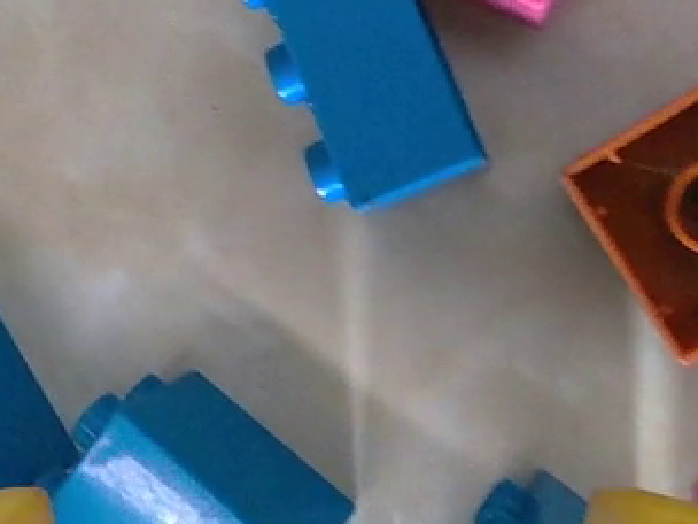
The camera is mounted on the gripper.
Q: distance camera the surface at (205, 361)
(Unit: metres) A rough figure will do.
A: 0.17 m
Q: distance camera the surface at (639, 111)
(Unit: metres) A rough figure will do.
A: 0.15 m
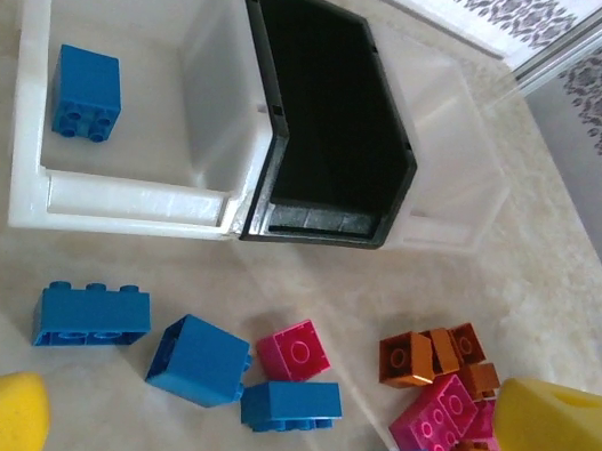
Q: distance camera the surface at (570, 280)
(Unit: metres) A rough figure will do.
A: 0.58 m
Q: distance camera the surface at (6, 271)
(Unit: metres) A rough figure will do.
A: 0.21 m
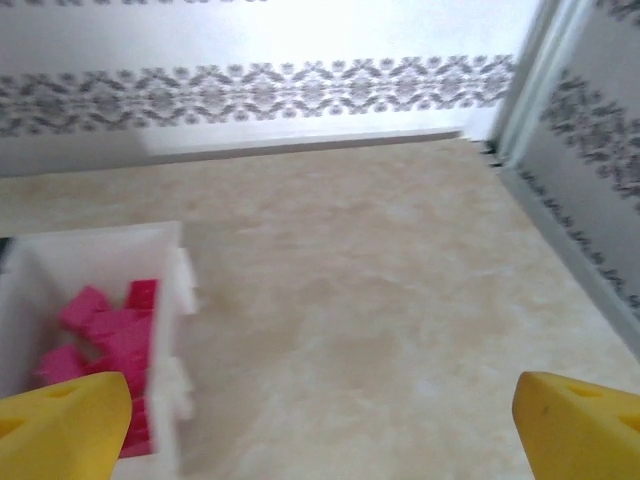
Q: distance camera the surface at (400, 115)
(Unit: metres) A rough figure will do.
A: 0.52 m
Q: distance camera the surface at (29, 118)
(Unit: metres) A rough figure will do.
A: 0.44 m
